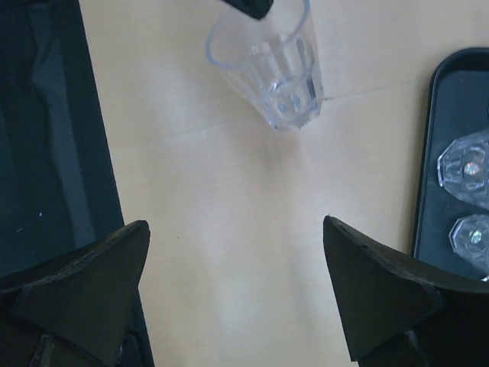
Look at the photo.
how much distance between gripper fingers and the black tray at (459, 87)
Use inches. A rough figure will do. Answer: 12
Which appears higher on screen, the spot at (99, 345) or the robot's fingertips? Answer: the robot's fingertips
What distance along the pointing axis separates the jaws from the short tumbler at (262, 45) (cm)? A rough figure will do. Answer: 25
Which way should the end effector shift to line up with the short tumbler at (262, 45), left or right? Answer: right
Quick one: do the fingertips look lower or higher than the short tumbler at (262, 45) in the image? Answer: lower
